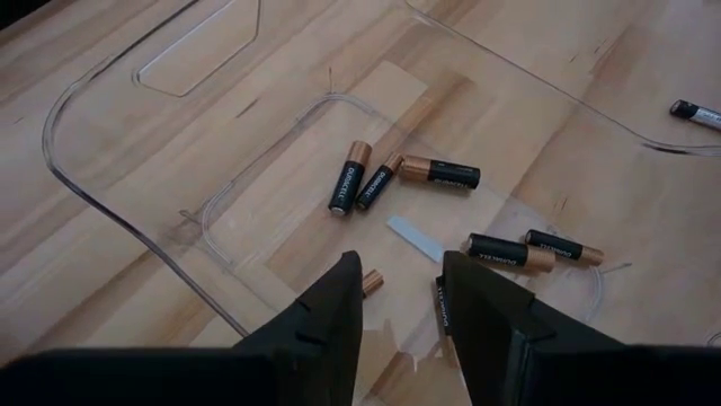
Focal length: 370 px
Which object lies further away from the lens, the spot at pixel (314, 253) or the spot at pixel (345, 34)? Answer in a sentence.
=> Comparing the spot at pixel (345, 34) and the spot at pixel (314, 253), the more distant object is the spot at pixel (345, 34).
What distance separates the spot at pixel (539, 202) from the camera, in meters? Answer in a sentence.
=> The z-distance from the camera to the spot at pixel (539, 202) is 0.241 m.
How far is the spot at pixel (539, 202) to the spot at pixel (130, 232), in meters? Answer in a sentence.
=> Between the spot at pixel (539, 202) and the spot at pixel (130, 232), the distance is 0.264 m.
